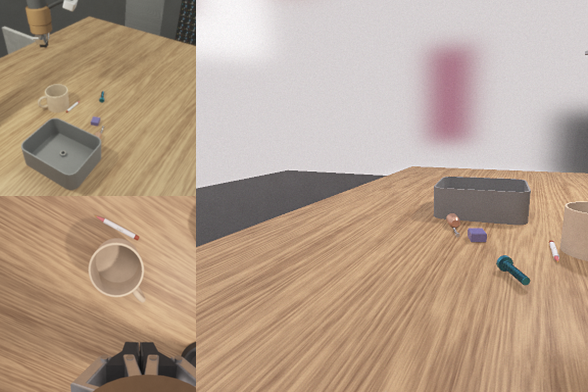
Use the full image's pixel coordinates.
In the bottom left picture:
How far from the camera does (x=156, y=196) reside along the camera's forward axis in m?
0.35

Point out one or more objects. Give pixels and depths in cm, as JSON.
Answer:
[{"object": "pen", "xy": [118, 228], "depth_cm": 37.1}, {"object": "mug", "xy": [117, 269], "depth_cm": 40.0}]

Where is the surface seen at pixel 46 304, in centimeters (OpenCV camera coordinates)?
(-10.3, 2.0, 44.4)

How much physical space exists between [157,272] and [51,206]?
222 millimetres

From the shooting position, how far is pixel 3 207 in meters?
0.39

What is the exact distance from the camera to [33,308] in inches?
17.75

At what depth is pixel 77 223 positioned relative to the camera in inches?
15.12

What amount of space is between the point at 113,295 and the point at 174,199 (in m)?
0.20

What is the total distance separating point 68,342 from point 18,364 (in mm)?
131

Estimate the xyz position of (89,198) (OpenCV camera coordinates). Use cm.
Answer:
(-1.4, -16.3, 36.8)

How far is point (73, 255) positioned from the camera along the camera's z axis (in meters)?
0.40

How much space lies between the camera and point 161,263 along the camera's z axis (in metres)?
0.39

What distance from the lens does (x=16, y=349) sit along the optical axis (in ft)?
1.60

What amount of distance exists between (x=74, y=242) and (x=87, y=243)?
2.3cm

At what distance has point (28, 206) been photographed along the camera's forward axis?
384 millimetres
